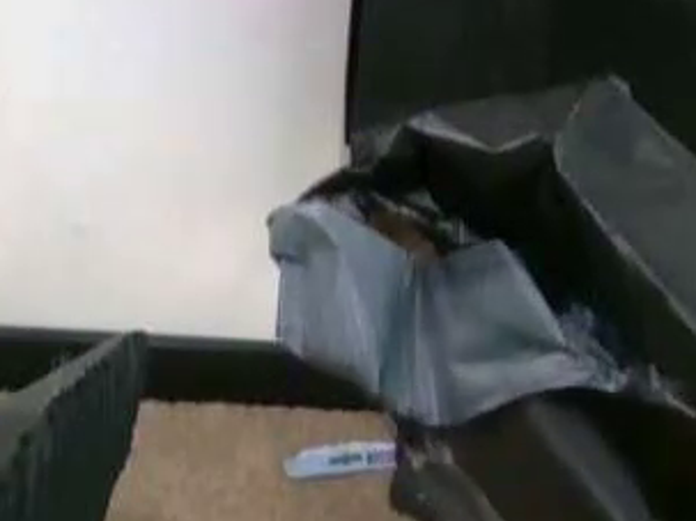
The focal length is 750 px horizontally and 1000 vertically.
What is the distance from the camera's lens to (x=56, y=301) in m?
0.605

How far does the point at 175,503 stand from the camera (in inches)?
22.90

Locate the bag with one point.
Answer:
(563, 382)

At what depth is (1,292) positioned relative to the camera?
23.43 inches

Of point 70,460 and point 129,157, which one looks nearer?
point 70,460

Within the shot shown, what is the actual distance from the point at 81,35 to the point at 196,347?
8.26 inches

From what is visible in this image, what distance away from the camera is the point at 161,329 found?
62.9cm

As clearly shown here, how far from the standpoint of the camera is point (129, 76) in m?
0.540

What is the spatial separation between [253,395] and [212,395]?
0.118 ft

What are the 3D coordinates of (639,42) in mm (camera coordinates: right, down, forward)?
(214, -118, 546)

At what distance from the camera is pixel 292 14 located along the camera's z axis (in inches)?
21.21

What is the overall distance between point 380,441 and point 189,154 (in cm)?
24.7

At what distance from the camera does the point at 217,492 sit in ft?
1.952

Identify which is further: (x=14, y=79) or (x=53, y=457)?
(x=14, y=79)

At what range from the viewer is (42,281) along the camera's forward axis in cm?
59.6

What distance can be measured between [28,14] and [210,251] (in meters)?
0.180

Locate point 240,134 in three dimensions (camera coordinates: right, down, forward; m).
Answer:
(-0.078, -0.069, 0.570)

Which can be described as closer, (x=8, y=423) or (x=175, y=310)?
(x=8, y=423)
